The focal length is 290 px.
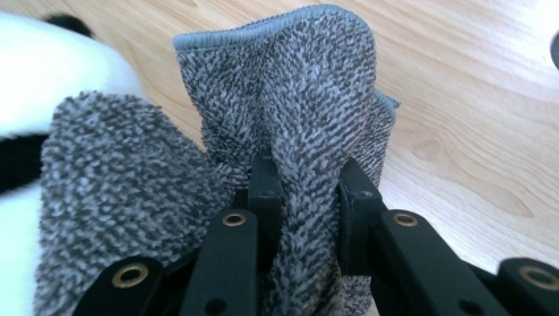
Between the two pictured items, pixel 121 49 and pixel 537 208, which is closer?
pixel 537 208

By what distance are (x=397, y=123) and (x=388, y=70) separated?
3.7 centimetres

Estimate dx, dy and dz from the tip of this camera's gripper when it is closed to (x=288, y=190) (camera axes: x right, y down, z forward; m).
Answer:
(-0.006, 0.003, -0.030)

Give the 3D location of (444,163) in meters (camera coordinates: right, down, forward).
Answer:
(0.093, 0.003, 0.160)

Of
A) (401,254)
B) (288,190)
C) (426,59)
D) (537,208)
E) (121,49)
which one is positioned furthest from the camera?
(121,49)

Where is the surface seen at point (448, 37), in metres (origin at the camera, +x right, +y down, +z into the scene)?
(0.109, -0.077, 0.183)

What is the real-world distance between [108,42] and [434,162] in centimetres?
25.8

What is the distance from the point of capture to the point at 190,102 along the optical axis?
202mm

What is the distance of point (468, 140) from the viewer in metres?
0.162

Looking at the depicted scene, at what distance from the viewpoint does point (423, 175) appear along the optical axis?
160 mm

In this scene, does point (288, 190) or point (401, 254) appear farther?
point (288, 190)

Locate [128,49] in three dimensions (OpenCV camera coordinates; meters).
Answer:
(-0.120, -0.087, 0.228)

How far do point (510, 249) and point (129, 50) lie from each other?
28.2 centimetres

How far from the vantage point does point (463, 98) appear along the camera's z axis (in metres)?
0.169

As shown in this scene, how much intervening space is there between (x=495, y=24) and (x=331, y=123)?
0.169 m

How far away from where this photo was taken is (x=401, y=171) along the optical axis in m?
0.163

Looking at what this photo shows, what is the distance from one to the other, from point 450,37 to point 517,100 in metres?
0.055

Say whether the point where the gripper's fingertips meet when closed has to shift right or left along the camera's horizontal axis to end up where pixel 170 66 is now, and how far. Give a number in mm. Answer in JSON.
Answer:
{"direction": "left", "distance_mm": 90}

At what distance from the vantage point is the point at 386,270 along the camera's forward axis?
6.4cm

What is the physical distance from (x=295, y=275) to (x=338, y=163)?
0.111 feet

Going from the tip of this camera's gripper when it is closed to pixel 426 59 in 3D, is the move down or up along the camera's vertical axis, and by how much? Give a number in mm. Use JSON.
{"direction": "up", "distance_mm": 69}

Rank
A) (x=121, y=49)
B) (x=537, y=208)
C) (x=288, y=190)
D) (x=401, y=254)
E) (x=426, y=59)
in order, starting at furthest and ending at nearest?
(x=121, y=49)
(x=426, y=59)
(x=537, y=208)
(x=288, y=190)
(x=401, y=254)

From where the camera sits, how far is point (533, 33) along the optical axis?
174mm

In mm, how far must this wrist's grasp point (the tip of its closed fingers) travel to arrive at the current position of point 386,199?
72

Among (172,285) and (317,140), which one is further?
(317,140)

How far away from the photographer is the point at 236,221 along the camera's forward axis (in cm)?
7.2

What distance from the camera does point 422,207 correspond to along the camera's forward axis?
0.510ft
